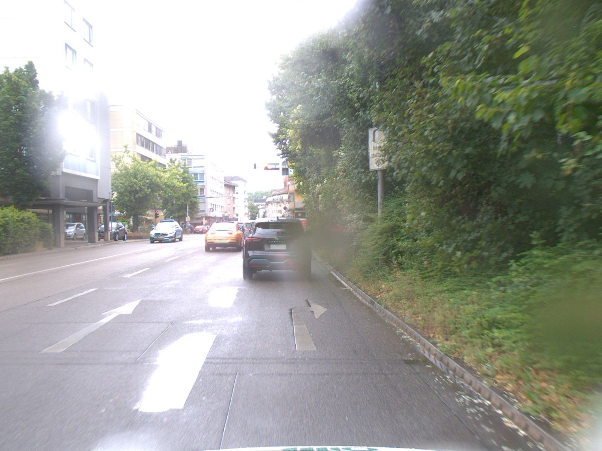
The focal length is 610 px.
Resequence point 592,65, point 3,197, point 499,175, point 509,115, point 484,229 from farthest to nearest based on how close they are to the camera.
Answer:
1. point 3,197
2. point 484,229
3. point 499,175
4. point 509,115
5. point 592,65

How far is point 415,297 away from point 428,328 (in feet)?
5.55

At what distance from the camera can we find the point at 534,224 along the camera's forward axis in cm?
794

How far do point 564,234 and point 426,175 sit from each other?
73.4 inches

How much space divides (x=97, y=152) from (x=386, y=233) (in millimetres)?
38083

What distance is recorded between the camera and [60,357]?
694 centimetres

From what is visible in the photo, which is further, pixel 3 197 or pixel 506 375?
pixel 3 197

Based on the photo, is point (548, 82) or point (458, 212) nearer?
point (548, 82)

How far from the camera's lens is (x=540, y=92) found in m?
4.34

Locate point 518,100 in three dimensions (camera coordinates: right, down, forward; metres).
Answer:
(1.61, -0.89, 4.51)

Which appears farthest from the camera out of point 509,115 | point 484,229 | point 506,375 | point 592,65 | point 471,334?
point 484,229

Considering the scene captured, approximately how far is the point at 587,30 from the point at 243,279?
1203 cm

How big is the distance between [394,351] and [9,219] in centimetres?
2766

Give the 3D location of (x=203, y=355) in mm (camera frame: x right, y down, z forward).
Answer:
(-1110, 1422, 6952)

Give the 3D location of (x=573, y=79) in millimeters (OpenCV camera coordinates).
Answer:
(2000, -1019, 4459)

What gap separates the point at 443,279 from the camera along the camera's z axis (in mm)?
9378

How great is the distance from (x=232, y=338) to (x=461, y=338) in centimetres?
299

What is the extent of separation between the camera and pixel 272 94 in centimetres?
3402

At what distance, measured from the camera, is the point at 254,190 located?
50.0 feet

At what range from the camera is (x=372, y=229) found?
1267cm

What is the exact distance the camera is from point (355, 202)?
15264 mm

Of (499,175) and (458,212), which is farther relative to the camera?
(458,212)

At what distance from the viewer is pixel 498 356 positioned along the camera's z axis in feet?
19.9
